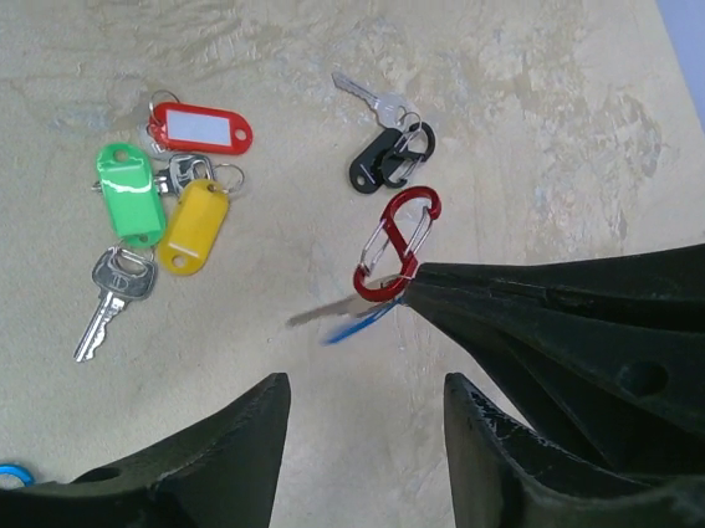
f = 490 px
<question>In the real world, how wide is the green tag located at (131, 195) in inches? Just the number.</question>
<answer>0.9</answer>
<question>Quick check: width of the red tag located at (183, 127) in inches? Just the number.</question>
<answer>0.9</answer>
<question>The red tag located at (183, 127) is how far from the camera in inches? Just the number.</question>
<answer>9.2</answer>
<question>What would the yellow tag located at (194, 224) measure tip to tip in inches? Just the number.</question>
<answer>1.9</answer>
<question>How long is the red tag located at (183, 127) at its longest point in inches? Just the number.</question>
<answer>1.9</answer>
